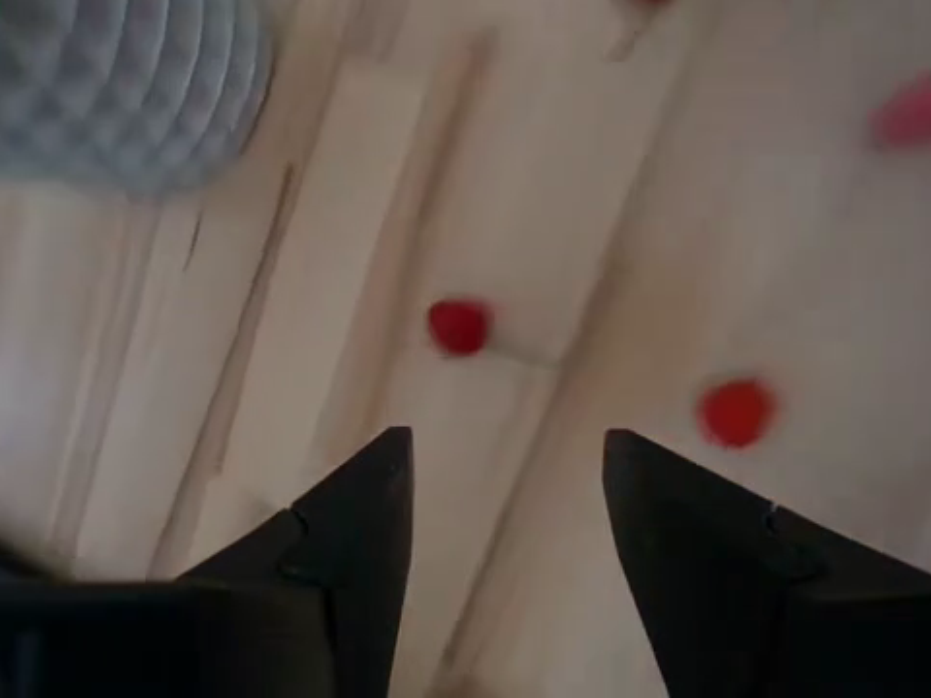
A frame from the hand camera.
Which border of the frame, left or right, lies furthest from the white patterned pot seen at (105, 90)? Right
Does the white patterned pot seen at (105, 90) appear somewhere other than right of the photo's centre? Yes
